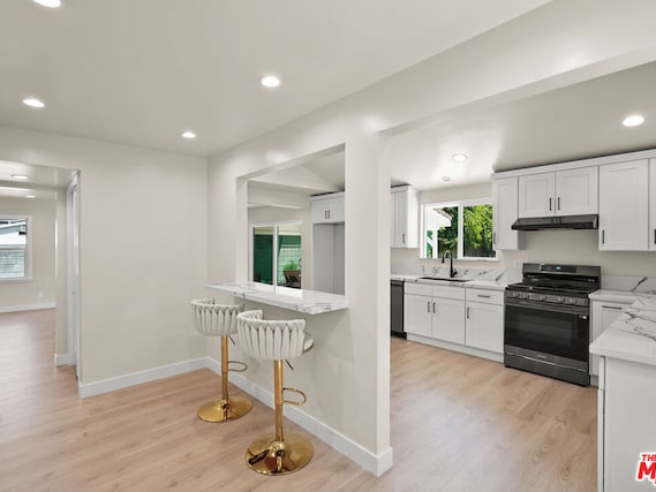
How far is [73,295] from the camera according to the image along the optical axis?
13.6 feet

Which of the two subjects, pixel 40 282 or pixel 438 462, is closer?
pixel 438 462

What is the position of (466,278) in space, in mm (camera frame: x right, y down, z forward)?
(1916, 447, 5086)

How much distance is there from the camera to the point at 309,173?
16.8ft

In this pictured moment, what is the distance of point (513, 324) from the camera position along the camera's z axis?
4008 mm

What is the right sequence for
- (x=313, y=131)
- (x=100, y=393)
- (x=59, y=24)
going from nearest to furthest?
(x=59, y=24)
(x=313, y=131)
(x=100, y=393)

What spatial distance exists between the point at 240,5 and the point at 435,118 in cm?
113

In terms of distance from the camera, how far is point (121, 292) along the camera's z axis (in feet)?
11.8

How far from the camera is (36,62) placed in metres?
2.01

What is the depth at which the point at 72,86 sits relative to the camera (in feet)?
7.62

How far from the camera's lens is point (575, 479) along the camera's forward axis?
2.16 meters

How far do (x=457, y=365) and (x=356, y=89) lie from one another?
10.6 feet

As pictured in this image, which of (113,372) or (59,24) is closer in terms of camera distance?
(59,24)

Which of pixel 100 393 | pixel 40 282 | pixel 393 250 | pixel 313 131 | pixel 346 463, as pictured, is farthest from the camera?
pixel 40 282

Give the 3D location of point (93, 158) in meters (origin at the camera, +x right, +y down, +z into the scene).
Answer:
(-2.22, -0.83, 3.43)

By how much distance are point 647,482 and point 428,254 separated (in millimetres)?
4254

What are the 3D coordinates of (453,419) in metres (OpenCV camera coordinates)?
(0.99, 1.37, 2.90)

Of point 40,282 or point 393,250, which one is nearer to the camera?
point 393,250

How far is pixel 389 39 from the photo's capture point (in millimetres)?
1835

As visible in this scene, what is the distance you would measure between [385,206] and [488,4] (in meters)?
1.12

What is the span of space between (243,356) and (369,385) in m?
1.67

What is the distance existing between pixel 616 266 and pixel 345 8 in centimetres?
392

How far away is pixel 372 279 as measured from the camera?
227cm
